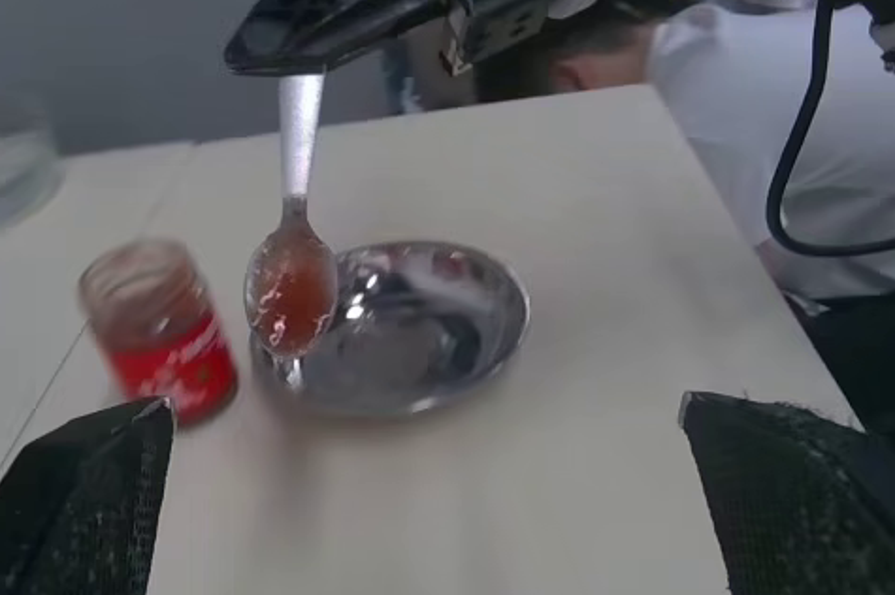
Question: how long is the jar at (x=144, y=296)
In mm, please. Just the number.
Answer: 89

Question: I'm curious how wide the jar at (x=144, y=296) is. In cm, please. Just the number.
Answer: 5

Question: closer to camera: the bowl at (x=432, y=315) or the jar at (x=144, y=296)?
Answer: jar

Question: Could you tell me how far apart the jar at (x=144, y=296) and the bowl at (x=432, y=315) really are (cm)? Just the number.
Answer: 15

